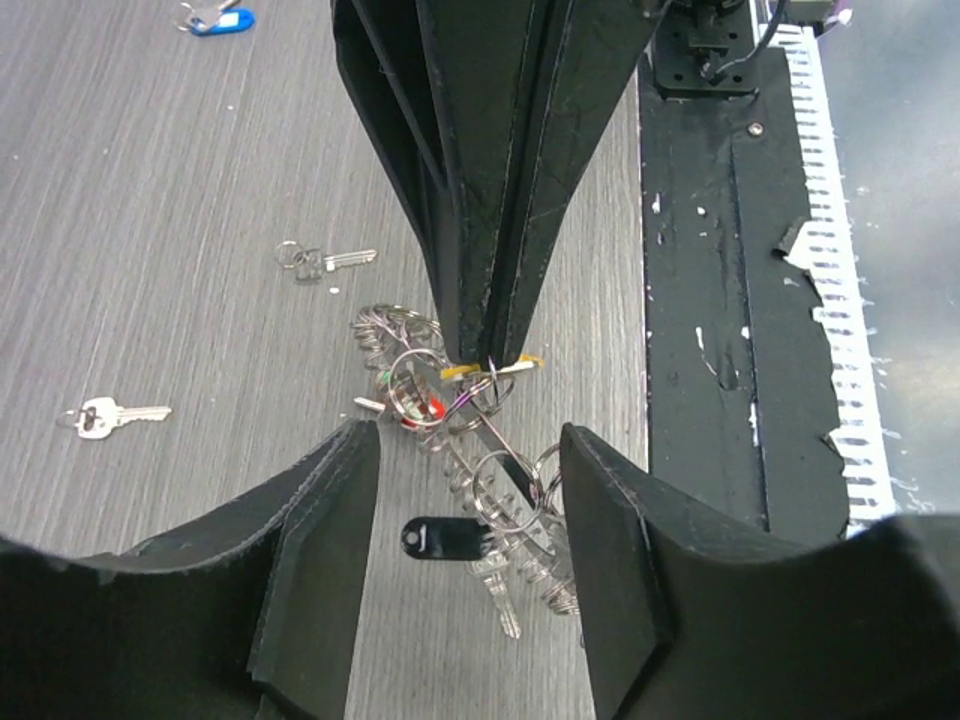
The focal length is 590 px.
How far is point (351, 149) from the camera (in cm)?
39.9
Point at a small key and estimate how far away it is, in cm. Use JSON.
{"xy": [101, 413], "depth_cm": 33.8}
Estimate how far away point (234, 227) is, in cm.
38.1
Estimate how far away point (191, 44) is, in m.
0.439
